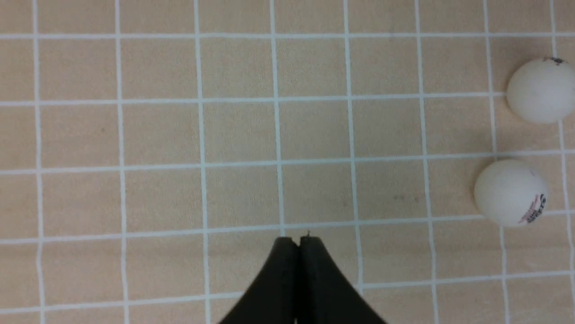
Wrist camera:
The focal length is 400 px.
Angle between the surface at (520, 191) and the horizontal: 26°
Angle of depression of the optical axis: 84°
